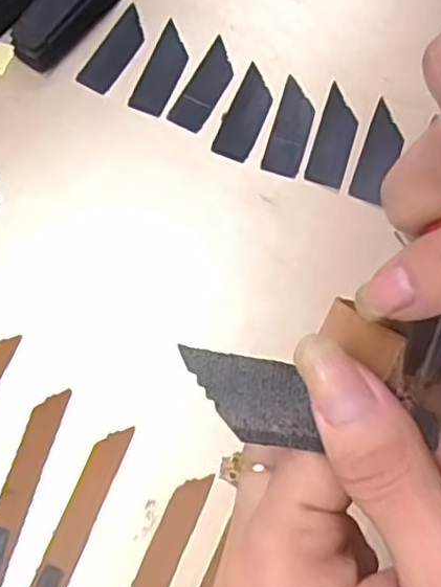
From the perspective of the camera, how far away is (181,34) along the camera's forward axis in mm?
436

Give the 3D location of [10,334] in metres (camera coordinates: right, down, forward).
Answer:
(-0.116, 0.022, 0.390)

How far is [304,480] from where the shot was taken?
160mm

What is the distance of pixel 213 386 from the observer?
169 mm

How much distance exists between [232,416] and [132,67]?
32.0cm

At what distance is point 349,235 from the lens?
396mm

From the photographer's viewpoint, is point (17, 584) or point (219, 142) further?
point (219, 142)

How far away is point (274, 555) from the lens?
152 mm

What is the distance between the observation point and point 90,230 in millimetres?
405

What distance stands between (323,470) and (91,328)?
9.74 inches

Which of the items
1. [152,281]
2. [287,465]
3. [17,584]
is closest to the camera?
[287,465]

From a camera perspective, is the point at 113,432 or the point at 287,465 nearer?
the point at 287,465

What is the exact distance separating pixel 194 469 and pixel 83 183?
0.581 feet

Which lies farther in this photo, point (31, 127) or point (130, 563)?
point (31, 127)

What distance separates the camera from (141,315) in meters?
0.389

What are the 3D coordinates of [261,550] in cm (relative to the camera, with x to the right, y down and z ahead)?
(0.9, 5.4, 15.4)

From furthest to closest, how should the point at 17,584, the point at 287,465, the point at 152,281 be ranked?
the point at 152,281 → the point at 17,584 → the point at 287,465

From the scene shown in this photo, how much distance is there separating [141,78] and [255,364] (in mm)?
308

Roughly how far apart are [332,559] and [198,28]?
365mm

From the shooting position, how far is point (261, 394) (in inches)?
6.63

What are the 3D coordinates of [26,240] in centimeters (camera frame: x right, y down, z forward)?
(-11.3, -3.2, 40.6)

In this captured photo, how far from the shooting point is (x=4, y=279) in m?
0.399

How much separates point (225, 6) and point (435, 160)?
0.343m
